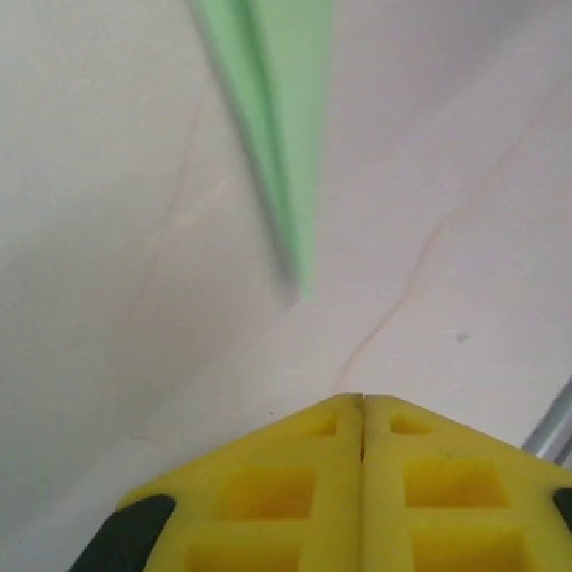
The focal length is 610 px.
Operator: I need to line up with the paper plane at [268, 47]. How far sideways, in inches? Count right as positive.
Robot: -0.6
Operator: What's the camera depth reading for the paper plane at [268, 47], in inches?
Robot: 4.1
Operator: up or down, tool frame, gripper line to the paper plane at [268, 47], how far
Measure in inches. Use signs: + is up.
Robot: 2.0
